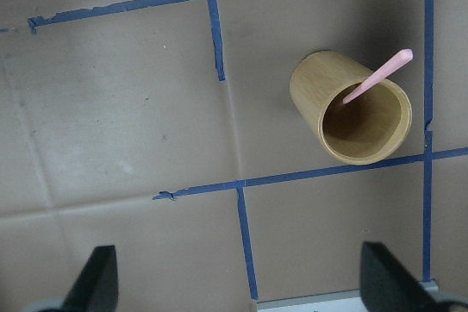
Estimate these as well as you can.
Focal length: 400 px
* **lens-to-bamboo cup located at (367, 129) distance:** 401 mm
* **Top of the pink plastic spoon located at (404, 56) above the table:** 207 mm
